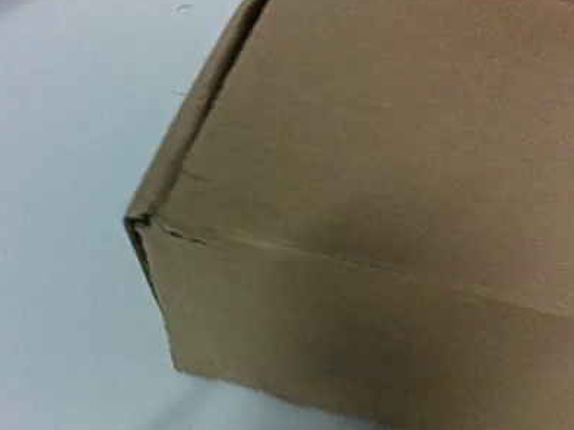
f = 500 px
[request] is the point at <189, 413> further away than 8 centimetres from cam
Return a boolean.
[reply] true
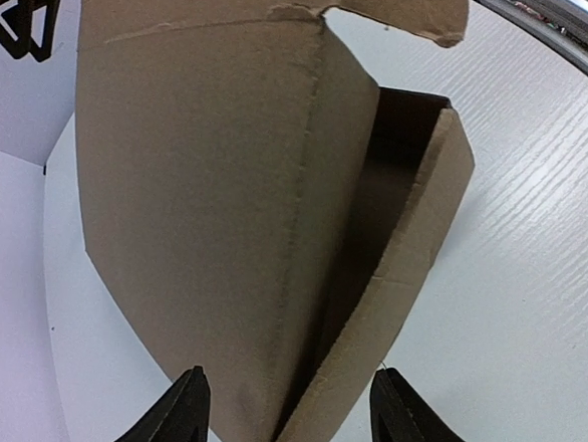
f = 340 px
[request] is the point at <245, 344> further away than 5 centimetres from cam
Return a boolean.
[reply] true
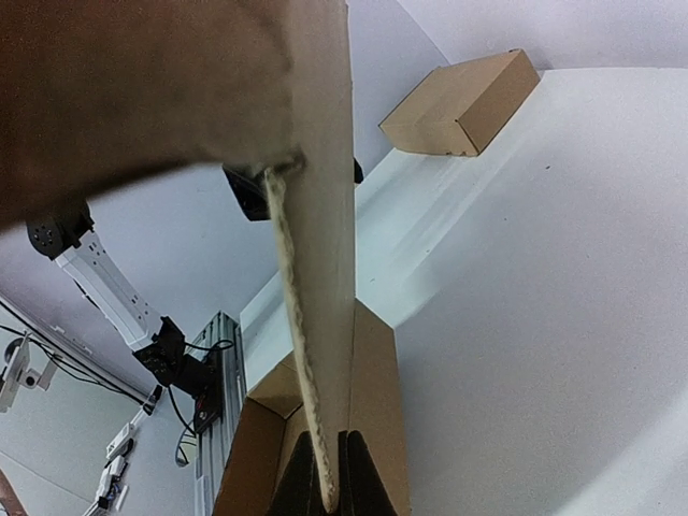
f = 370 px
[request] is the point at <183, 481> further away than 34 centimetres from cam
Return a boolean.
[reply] true
